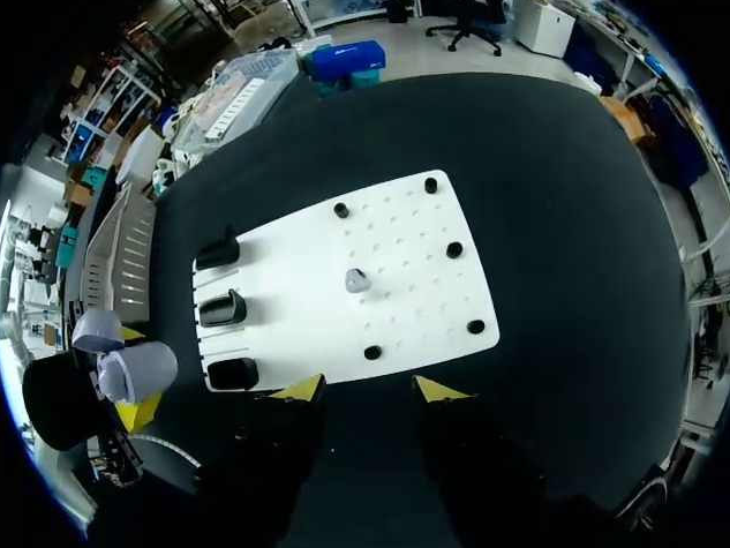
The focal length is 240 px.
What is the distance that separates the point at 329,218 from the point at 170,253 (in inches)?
10.52

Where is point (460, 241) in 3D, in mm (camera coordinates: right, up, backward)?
(77, 27, -186)

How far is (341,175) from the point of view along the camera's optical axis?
230 millimetres

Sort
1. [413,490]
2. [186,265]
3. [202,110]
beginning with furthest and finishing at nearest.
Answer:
[202,110] → [186,265] → [413,490]

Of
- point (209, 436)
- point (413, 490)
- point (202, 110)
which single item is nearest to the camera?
point (413, 490)

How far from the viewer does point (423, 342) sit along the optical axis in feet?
0.580

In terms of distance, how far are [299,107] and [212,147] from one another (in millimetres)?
270

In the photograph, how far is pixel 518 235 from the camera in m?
0.182

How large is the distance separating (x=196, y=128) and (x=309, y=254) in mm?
825

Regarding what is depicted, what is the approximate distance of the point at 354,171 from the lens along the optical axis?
0.228 meters

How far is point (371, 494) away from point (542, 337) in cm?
21.5

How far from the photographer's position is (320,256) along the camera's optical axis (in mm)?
209

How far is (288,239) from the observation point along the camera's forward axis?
219 mm

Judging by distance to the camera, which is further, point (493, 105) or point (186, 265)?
point (186, 265)

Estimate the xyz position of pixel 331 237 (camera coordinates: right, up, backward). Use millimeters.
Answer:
(-29, 32, -210)

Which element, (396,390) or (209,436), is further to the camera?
(209,436)

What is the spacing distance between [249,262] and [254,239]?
0.080ft

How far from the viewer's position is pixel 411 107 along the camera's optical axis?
233 millimetres

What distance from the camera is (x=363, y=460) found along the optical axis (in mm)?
172

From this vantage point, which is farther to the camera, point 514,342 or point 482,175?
point 482,175

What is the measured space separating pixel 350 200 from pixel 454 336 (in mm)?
147

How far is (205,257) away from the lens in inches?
8.18

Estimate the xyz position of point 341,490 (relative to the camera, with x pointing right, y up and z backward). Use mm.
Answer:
(-24, -213, -168)
